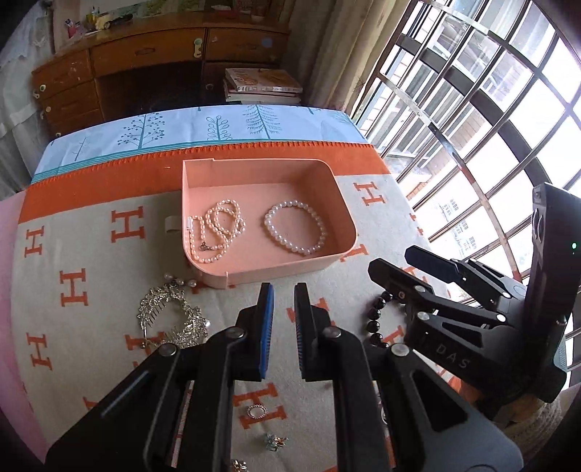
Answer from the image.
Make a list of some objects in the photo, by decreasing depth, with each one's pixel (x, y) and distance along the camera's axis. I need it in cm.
1. stack of books: [244, 86]; 60.6 cm
2. pink plastic tray: [257, 185]; 28.8 cm
3. white pearl necklace: [230, 207]; 26.2 cm
4. white pearl necklace: [278, 237]; 25.5 cm
5. black bead bracelet: [374, 313]; 23.4 cm
6. silver hair comb: [193, 332]; 18.6 cm

